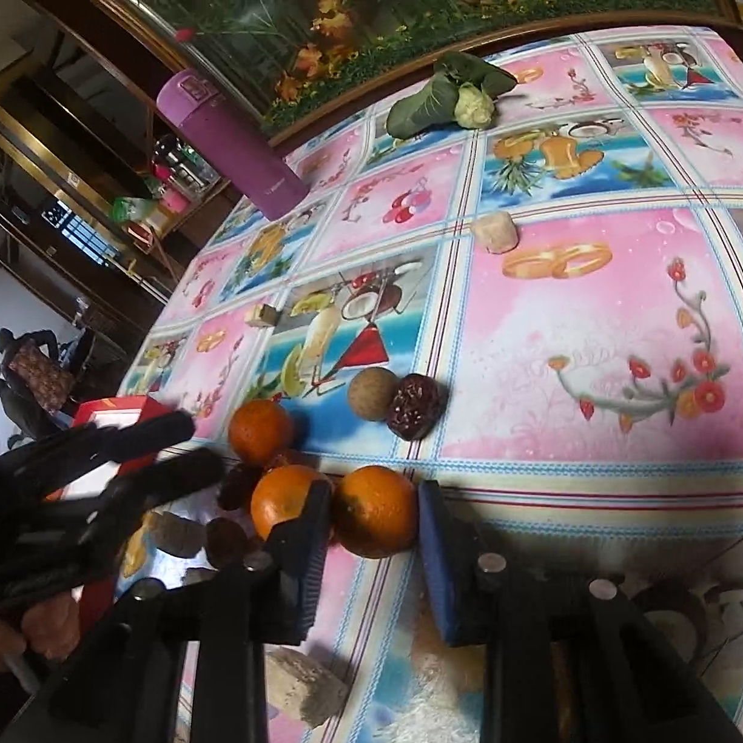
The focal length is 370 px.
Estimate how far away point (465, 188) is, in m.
0.22
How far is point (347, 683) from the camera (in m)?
0.11
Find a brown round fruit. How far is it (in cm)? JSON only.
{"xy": [372, 392], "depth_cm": 14.9}
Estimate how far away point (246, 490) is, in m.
0.18
